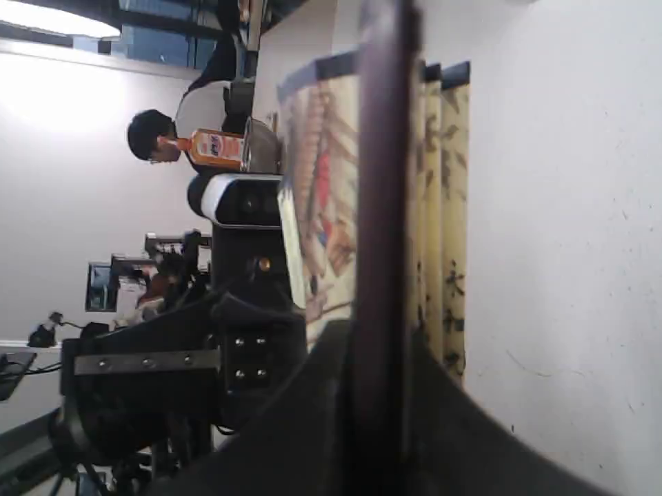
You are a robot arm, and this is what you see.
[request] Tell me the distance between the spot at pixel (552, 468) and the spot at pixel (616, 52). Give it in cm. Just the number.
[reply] 30.4
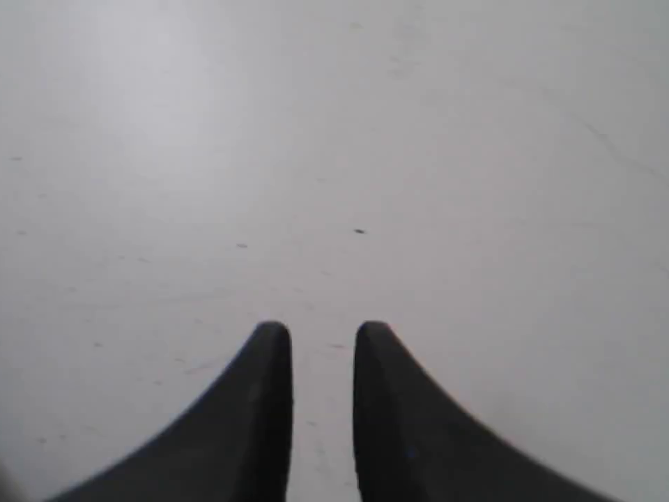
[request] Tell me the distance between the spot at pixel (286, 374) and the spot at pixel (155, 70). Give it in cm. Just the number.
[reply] 12.3
